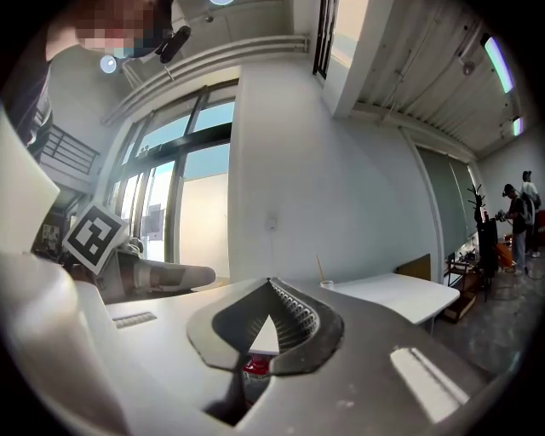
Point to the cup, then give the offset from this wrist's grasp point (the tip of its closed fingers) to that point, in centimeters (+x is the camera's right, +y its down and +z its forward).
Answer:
(327,283), offset (26.0, 26.1, 42.2)

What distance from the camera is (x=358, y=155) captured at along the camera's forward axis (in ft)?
3.56

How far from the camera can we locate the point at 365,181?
103.1 cm

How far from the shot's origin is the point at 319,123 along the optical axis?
118.6 cm

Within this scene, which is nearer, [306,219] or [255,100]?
[306,219]

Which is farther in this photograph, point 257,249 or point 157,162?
point 157,162

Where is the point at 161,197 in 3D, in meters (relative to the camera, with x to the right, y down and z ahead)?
(-1.594, -0.271, 1.502)

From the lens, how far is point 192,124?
5.547ft

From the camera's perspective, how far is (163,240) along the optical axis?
1374mm

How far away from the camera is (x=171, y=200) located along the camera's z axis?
4.785ft

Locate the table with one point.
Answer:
[399,294]

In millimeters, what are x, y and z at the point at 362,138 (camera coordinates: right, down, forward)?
(987, -854, 1119)

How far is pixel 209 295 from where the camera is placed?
73 mm

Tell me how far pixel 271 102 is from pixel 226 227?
1.63 m

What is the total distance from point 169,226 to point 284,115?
1949 mm

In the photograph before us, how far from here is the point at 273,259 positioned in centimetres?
98.2

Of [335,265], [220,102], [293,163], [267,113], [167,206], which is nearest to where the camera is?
[335,265]

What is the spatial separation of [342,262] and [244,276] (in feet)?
2.61

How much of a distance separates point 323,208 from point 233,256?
827mm
